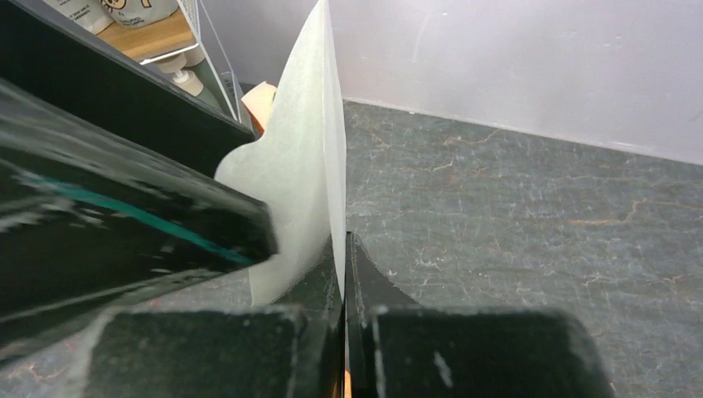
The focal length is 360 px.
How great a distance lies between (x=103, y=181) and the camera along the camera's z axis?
6.0 centimetres

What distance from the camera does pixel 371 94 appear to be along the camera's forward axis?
71.8 centimetres

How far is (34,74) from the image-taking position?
0.302 ft

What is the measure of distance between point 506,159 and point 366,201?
0.250 meters

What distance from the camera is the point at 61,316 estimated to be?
67 millimetres

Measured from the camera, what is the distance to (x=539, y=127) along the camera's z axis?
62.4cm

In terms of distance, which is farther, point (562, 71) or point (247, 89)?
point (247, 89)

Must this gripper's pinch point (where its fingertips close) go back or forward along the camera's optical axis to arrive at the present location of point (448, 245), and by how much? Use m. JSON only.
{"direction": "forward", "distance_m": 0.382}

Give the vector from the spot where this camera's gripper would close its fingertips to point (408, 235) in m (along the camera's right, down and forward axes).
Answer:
(0.091, 0.037, 0.401)

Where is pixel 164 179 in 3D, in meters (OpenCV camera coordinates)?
(-0.036, -0.004, 0.069)

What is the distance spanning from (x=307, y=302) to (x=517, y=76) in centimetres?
60.2

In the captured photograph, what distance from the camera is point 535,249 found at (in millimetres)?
510

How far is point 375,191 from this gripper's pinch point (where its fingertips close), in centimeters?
45.8

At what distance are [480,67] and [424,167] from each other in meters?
0.185

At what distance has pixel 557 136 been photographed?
620 millimetres

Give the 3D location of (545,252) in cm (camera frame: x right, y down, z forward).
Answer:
(27.9, 7.5, 50.6)

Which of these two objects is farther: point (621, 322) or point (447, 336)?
point (621, 322)

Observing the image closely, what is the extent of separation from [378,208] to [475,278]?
0.182 metres

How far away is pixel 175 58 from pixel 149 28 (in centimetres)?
5.5

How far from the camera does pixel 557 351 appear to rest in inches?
1.24

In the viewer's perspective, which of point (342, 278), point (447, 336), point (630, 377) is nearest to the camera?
point (447, 336)

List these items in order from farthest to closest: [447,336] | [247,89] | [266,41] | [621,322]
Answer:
1. [247,89]
2. [266,41]
3. [621,322]
4. [447,336]

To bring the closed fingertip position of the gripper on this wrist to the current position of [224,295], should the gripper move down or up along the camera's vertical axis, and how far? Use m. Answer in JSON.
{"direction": "down", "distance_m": 0.125}

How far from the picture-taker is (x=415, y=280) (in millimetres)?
507

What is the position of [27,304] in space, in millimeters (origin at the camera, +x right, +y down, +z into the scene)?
(-58, 19, 64)

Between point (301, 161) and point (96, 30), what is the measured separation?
1.940ft

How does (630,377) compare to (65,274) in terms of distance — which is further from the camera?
(630,377)
